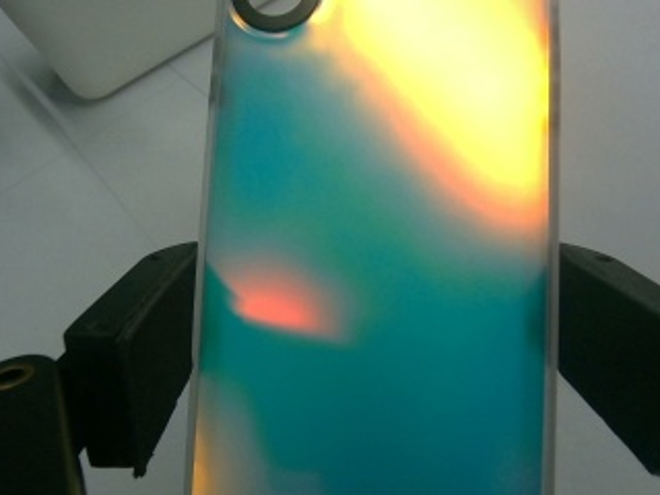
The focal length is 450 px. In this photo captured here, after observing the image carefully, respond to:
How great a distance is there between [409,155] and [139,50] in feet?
0.995

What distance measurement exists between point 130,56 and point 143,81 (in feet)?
0.085

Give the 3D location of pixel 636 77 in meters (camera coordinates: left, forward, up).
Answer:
(-0.189, 0.274, 0.105)

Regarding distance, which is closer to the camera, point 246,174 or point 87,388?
point 87,388

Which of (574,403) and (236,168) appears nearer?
(236,168)

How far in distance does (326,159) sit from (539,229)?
0.041 meters

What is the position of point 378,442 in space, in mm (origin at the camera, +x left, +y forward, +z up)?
(-9, 80, -35)

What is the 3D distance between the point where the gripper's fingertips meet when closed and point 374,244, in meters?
0.031

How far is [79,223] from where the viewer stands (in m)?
0.273

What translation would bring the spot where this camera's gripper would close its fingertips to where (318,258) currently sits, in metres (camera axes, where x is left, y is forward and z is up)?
(0.011, -0.030, 0.004)

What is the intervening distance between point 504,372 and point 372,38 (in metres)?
0.067

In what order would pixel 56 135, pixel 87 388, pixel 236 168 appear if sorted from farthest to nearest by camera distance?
pixel 56 135 > pixel 236 168 > pixel 87 388

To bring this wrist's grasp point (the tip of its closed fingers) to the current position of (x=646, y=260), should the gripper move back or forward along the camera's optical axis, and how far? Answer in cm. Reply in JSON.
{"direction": "forward", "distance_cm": 9.9}

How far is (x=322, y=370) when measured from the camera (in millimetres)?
81

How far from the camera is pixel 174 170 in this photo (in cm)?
28.7

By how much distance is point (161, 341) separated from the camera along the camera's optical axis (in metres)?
0.071

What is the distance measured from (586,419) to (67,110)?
0.380 m

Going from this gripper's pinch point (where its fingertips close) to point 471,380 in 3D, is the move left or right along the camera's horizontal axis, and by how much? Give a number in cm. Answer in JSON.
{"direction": "right", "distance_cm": 1.7}

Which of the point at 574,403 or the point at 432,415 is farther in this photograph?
the point at 574,403

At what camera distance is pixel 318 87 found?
8.5cm

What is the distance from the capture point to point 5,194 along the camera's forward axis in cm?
29.6

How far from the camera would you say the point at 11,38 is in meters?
0.400

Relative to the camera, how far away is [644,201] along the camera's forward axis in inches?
8.99

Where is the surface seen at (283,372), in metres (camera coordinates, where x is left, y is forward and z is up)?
(0.008, 0.081, -0.023)

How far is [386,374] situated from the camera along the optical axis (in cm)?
8.1

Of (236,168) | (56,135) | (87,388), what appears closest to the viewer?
(87,388)
